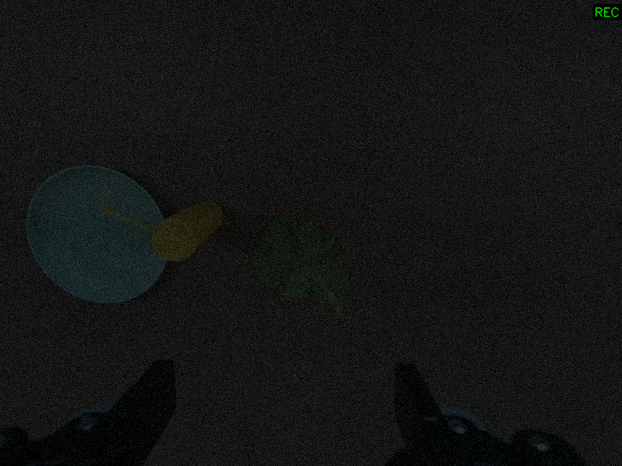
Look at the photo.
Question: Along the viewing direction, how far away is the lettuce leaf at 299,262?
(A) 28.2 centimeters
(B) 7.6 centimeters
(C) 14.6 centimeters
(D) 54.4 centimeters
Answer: D

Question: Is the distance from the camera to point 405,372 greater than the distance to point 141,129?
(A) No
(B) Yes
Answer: A

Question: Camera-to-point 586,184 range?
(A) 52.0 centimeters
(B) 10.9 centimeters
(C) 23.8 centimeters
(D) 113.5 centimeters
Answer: A

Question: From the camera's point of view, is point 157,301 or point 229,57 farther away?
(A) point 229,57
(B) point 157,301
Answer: B

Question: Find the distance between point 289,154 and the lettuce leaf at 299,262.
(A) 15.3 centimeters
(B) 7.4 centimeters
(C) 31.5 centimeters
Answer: A

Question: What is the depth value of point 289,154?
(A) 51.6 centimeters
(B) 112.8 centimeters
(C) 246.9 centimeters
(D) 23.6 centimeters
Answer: A

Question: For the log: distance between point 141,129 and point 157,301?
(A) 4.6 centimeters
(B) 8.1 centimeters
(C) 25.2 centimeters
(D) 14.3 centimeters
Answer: C

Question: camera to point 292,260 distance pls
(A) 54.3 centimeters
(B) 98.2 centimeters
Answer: A

